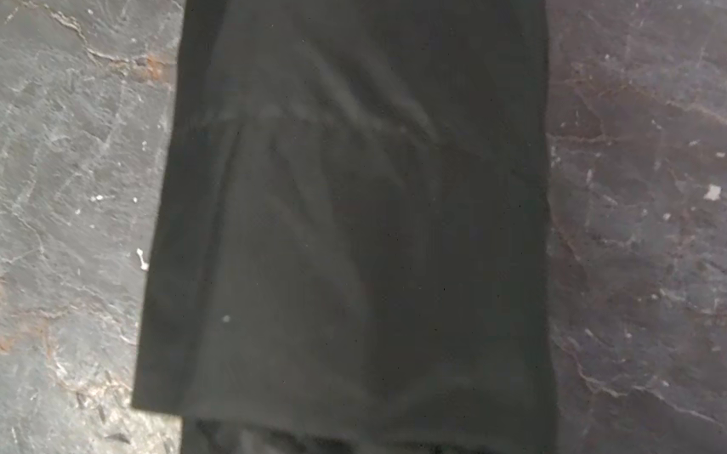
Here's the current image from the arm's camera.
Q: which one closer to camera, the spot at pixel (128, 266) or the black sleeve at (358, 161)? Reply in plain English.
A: The black sleeve at (358, 161) is the nearer one.
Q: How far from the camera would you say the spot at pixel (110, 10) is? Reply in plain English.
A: It's roughly 0.216 metres from the lens.
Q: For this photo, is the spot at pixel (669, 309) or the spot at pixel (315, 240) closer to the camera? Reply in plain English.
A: The spot at pixel (315, 240) is the nearer one.
